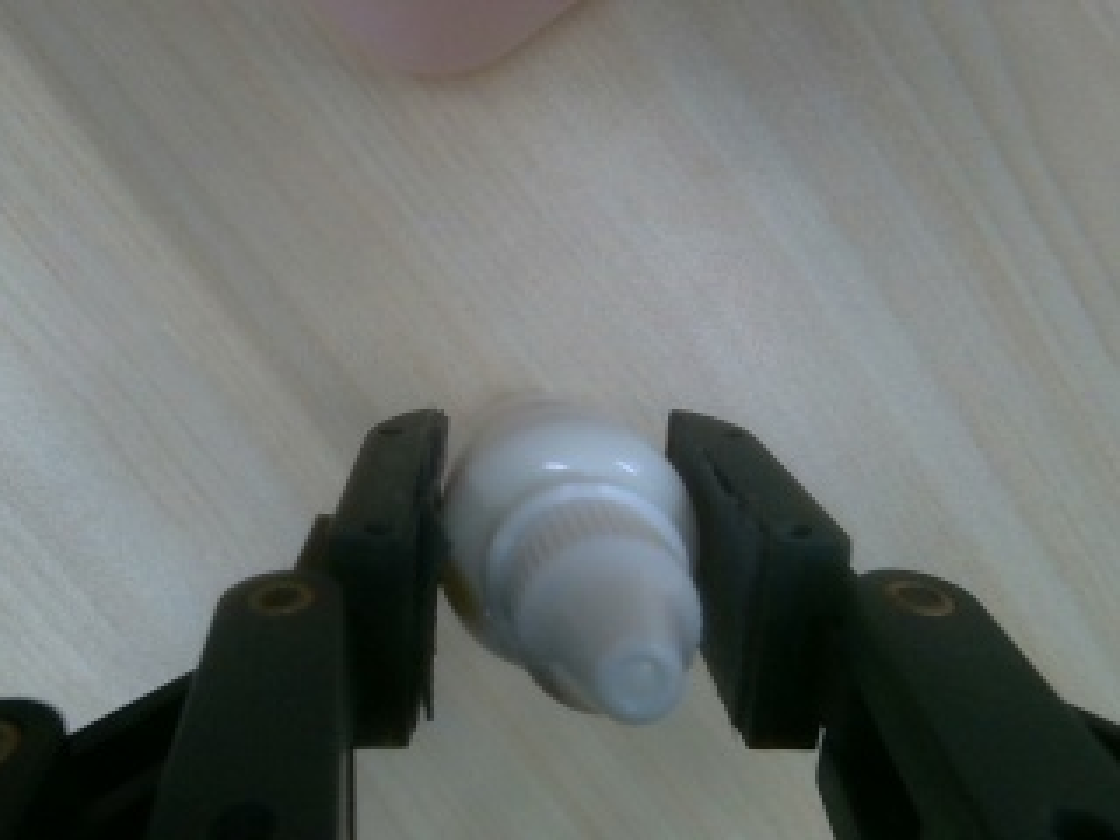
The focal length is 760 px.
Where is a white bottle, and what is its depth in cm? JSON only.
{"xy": [572, 565], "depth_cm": 7.4}
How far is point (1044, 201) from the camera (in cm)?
13.6
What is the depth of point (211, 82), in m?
0.13
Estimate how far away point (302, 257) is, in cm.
13.3
